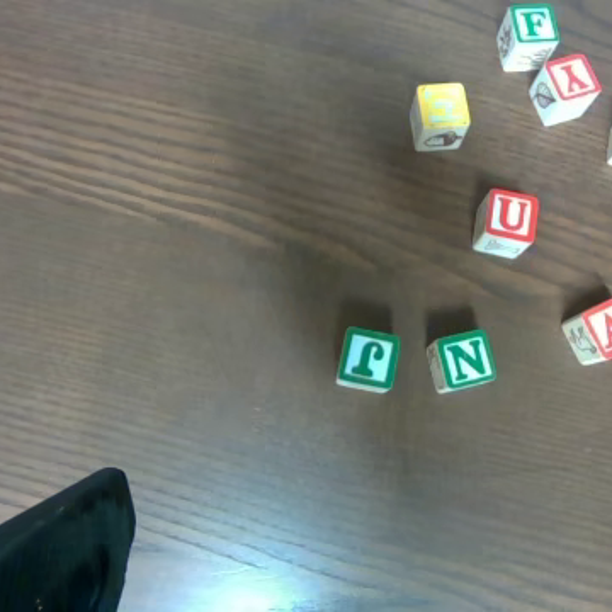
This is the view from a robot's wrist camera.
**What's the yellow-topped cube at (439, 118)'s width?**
Approximately 36 mm.

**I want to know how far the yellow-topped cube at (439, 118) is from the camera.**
Approximately 342 mm.

